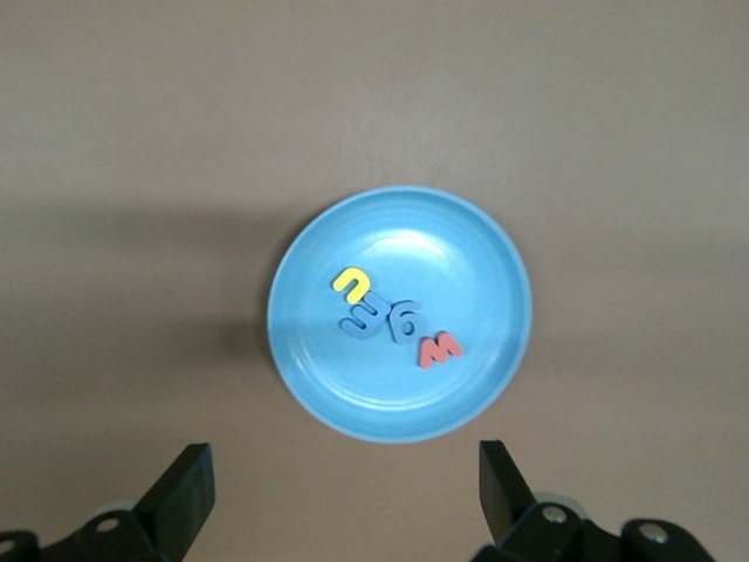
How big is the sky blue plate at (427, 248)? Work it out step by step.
Real span ≈ 20.1 cm
Opposite edges: (268, 314), (530, 314)
Span in the image = 530 − 268 = 262 px
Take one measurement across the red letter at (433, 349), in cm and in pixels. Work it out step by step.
Real span ≈ 3.2 cm
Opposite edges: (419, 355), (455, 341)
Span in the image = √((455 − 419)² + (355 − 341)²) = 39 px
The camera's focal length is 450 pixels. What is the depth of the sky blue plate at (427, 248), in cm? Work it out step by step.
Distance = focal length × real span ÷ span in the image = 450 × 20.1 ÷ 262 = 34.5 cm
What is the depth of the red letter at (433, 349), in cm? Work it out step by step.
Distance = focal length × real span ÷ span in the image = 450 × 3.2 ÷ 39 = 36.9 cm
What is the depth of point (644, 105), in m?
0.357
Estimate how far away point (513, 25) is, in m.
0.336
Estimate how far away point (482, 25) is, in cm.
33.4
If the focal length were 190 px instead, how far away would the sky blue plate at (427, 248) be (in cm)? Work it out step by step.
Distance = focal length × real span ÷ span in the image = 190 × 20.1 ÷ 262 = 14.6 cm
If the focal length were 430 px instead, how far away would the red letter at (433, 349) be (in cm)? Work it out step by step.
Distance = focal length × real span ÷ span in the image = 430 × 3.2 ÷ 39 = 35.3 cm
